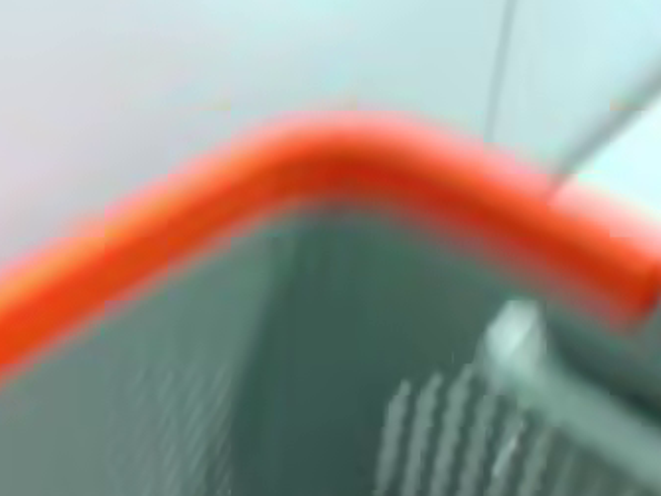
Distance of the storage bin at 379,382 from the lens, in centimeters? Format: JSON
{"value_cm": 39.9}
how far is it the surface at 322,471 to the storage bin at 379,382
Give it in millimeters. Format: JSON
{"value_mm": 53}
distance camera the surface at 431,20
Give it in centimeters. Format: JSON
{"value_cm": 46.4}
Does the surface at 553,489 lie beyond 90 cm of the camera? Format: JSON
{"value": false}
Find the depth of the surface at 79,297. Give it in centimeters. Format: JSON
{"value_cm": 31.2}
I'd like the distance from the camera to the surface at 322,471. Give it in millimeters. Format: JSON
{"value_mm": 433}
